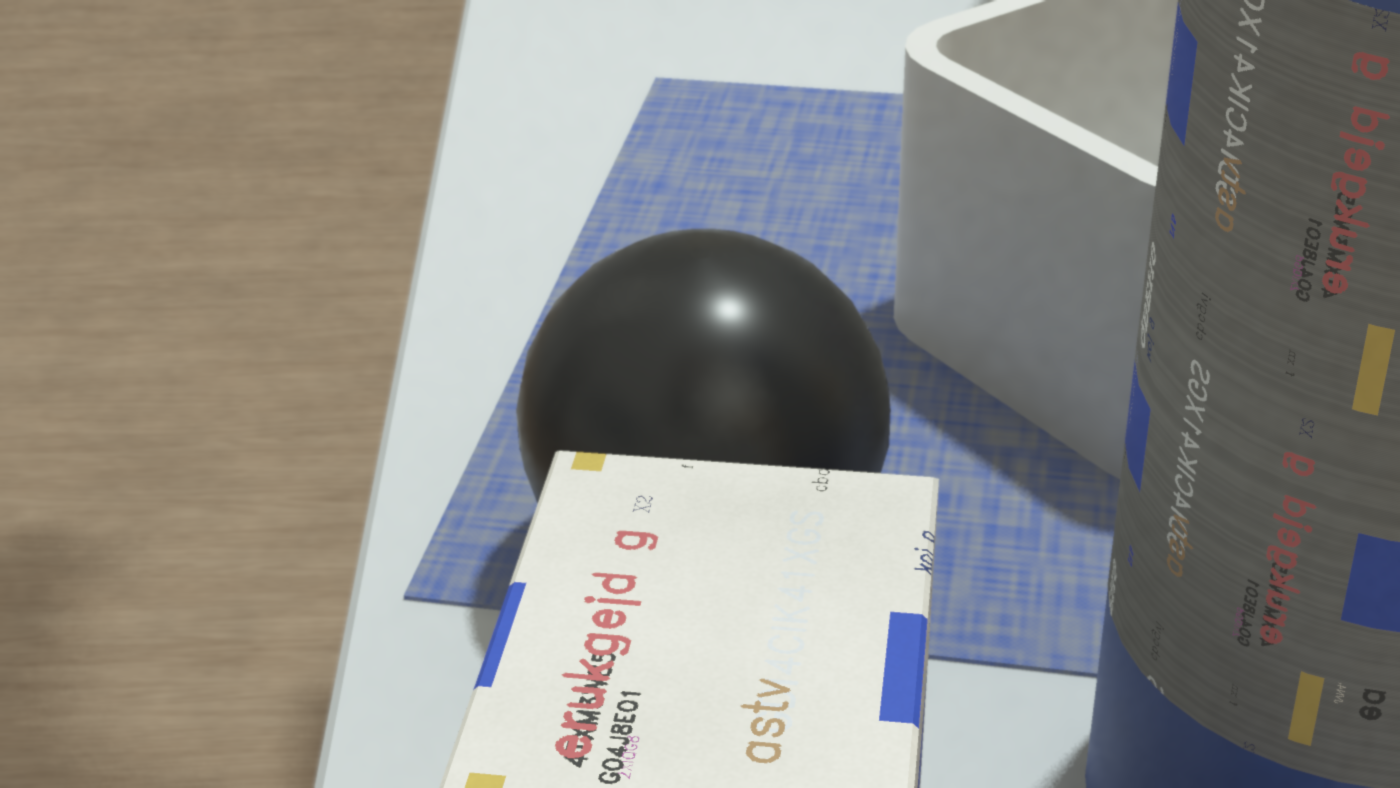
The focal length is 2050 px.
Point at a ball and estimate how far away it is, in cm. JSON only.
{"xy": [705, 362], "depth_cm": 33.4}
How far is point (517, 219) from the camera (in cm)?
49.9
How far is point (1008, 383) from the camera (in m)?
0.424
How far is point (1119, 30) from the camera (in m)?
0.457
